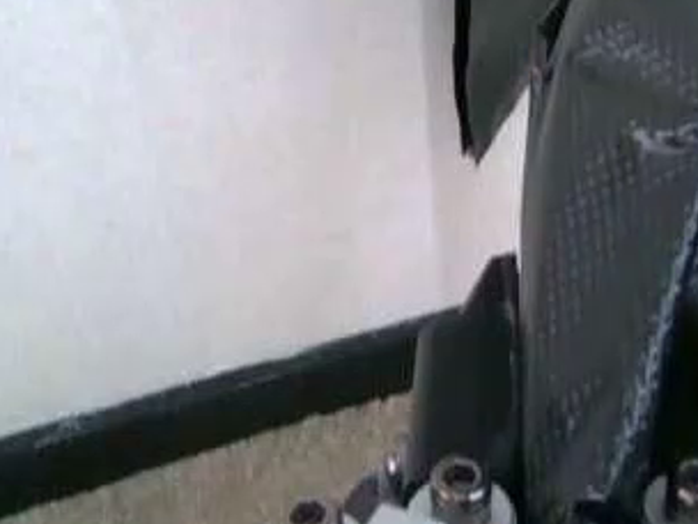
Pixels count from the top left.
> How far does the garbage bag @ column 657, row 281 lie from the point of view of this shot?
90 millimeters.
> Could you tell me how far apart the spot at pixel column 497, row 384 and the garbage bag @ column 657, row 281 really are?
26 millimeters.
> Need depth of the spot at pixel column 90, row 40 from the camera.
358 millimeters.
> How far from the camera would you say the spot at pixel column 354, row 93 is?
401 millimeters.
